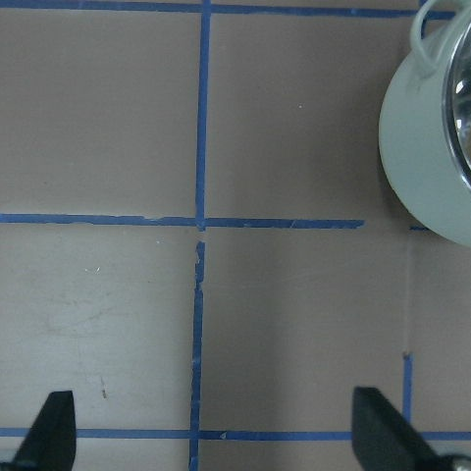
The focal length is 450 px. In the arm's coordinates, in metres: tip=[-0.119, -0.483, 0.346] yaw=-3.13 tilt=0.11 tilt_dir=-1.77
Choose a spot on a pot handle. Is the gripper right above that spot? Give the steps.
Pot handle: pixel (428, 64)
Spot straight below the gripper: (179, 289)
Gap right in the picture ≈ 0.216 m
Gap up in the picture ≈ 0.209 m
Picture right, in the arm's axes = (cos(yaw), sin(yaw)) = (cos(-3.13), sin(-3.13)) = (-1.000, -0.012)
Picture up, in the arm's axes = (-sin(yaw), cos(yaw)) = (0.012, -1.000)
Move = gap right × picture right + gap up × picture up = 0.216 × (-1.000, -0.012) + 0.209 × (0.012, -1.000) = (-0.213, -0.212) m
Target = tip + move = (-0.119, -0.483) + (-0.213, -0.212) = (-0.332, -0.695) m
Length of the move = √((-0.213)² + (-0.212)²) = 0.301 m
Lined up (within 0.02 m)? 0.301 ≥ 0.02, so no
